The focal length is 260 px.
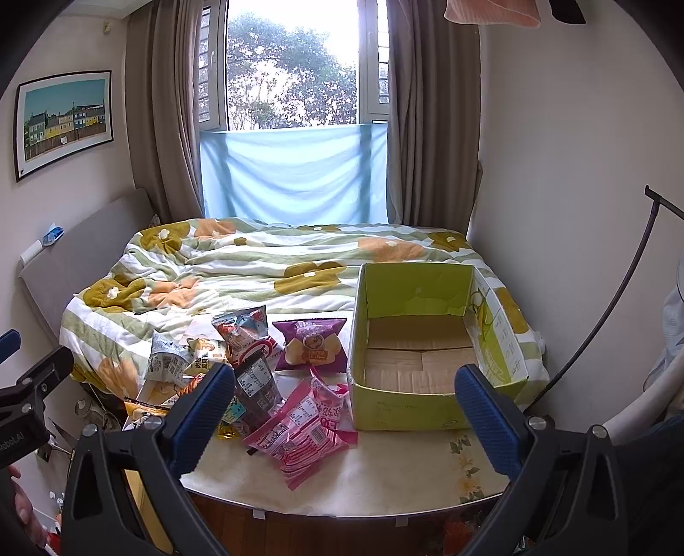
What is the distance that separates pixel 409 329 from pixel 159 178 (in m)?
1.678

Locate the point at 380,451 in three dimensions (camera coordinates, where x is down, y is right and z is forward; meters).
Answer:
(0.228, 0.054, 0.324)

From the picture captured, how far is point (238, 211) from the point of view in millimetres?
1594

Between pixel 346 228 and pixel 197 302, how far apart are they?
84.0 cm

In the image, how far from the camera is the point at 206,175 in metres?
1.431

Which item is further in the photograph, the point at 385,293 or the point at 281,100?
the point at 281,100

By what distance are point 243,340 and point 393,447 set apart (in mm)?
304

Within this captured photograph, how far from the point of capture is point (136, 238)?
1.003 m

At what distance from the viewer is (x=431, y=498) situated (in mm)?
253

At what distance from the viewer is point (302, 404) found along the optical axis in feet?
1.032

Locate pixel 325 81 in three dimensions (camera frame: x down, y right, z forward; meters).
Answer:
(-1.232, -0.100, 1.173)

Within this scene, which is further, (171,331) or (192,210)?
(192,210)

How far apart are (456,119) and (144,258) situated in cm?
171.3

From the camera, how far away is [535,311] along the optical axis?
0.842 m

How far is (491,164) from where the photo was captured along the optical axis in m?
1.094

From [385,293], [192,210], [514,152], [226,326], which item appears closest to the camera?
[226,326]

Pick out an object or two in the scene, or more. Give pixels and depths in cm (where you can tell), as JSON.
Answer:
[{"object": "flowered quilt", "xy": [265, 274], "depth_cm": 102.5}, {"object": "pink bag", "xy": [304, 432], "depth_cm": 28.7}, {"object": "dark bag", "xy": [257, 391], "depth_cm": 29.9}, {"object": "empty green cardboard box", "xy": [423, 342], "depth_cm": 48.7}, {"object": "purple bag", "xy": [310, 344], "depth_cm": 41.9}, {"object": "wall", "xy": [564, 171]}]

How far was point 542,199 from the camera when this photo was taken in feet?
2.444
